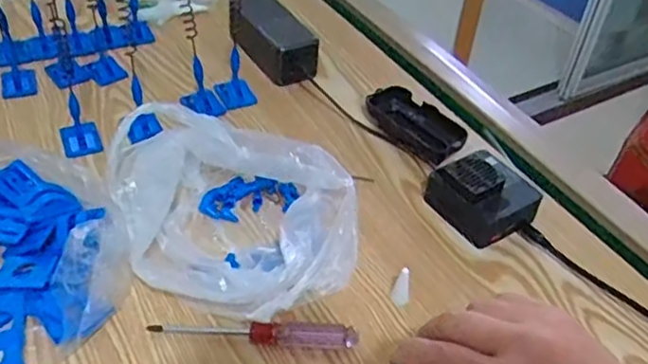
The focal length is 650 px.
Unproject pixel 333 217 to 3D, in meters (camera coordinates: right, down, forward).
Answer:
(0.008, 0.029, 0.536)

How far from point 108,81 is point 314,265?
0.36 m

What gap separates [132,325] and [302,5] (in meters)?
0.53

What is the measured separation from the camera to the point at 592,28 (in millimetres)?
2109

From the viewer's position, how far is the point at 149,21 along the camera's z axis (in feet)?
2.67

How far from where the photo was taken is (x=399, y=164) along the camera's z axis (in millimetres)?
639

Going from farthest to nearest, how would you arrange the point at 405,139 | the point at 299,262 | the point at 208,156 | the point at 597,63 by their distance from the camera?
the point at 597,63 > the point at 405,139 > the point at 208,156 > the point at 299,262

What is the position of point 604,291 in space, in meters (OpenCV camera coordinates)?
(0.228, 0.089, 0.530)

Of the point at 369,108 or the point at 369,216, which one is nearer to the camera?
the point at 369,216

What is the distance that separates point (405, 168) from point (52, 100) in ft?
1.23

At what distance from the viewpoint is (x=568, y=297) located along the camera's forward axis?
1.745 feet

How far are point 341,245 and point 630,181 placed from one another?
2.052 feet

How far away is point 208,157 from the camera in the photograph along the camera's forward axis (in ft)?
1.87

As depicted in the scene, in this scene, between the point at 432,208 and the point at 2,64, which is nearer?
the point at 432,208

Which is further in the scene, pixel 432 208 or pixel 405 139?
pixel 405 139

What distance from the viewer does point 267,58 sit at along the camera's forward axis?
2.380ft

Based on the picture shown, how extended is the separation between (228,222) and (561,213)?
0.30m

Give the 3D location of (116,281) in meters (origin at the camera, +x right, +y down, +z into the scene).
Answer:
(-0.162, 0.077, 0.508)

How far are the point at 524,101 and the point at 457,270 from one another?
1.91 m

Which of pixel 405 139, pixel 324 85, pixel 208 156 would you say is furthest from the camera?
pixel 324 85

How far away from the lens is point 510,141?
0.70 metres

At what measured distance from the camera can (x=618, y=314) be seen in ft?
1.70

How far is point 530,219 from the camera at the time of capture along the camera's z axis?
57.7 cm
